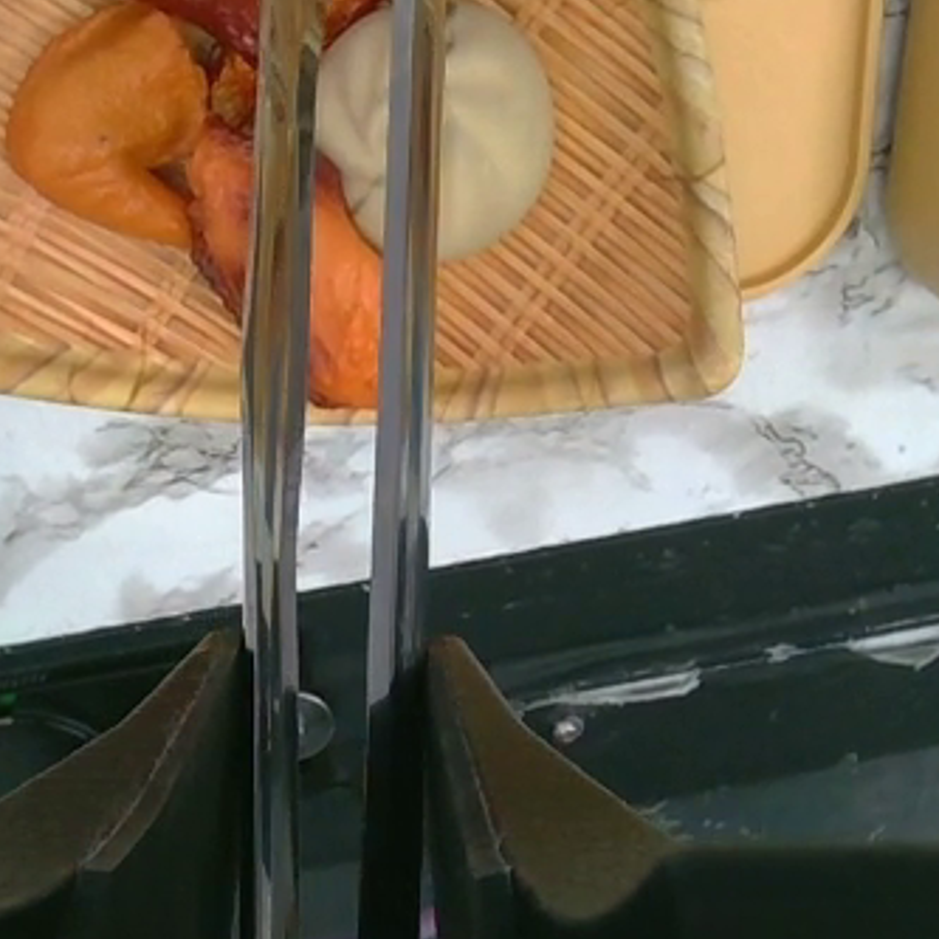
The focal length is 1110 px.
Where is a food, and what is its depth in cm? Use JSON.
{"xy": [111, 105], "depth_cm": 24.7}
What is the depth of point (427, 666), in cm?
12.9
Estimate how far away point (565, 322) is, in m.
0.27
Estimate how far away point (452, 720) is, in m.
0.11
